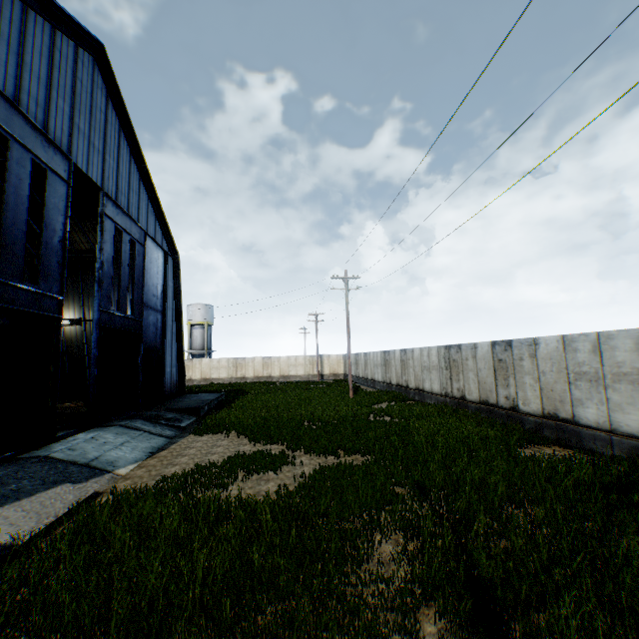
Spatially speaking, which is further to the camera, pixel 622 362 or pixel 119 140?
pixel 119 140

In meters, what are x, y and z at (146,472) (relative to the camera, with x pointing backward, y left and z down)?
(-9.66, 5.24, 4.64)

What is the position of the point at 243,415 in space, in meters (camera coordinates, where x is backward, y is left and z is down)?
(-16.16, 3.86, 4.87)

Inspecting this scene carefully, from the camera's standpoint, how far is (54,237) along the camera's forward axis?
37.2ft

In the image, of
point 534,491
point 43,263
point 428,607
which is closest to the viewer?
point 428,607

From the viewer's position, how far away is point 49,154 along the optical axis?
1116 centimetres

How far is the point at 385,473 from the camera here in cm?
808

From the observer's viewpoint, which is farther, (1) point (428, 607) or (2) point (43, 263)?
(2) point (43, 263)

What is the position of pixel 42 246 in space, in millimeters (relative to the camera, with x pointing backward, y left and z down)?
(-10766, 9336, -2473)

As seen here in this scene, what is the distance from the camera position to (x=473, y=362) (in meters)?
15.7

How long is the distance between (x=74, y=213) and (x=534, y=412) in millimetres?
28103

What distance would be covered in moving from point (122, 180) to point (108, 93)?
3863 millimetres

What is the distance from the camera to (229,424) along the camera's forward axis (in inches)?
602

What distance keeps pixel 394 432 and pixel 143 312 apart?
15286 millimetres

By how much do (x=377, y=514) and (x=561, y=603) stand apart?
3.30 meters

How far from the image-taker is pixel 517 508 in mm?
6688

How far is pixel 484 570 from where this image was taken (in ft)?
13.9

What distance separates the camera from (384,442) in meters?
11.2

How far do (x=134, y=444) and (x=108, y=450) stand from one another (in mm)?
1202

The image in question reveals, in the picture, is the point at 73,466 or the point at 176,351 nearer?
the point at 73,466

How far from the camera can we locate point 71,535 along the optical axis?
548 cm

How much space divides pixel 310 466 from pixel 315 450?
895 mm

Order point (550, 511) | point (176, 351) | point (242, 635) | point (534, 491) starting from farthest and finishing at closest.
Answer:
point (176, 351) > point (534, 491) > point (550, 511) > point (242, 635)
